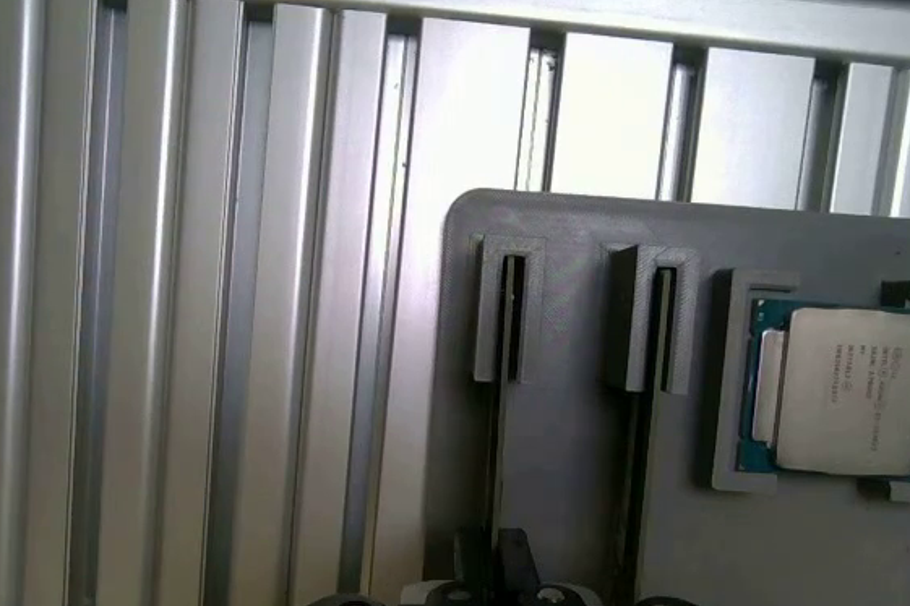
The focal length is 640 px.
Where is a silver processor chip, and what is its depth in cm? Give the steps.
Pixel: (855, 375)
Opposite edges: (846, 473), (864, 309)
Apparent size = sqrt((864 - 846)^2 + (473 - 309)^2) = 165 px
Real size ≈ 4.2 cm
Distance from the camera = focal length * real size / apparent size = 640 * 4.2 / 165 = 16.3 cm
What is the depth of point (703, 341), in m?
0.172
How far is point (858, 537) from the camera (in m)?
0.177
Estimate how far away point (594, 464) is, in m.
0.176
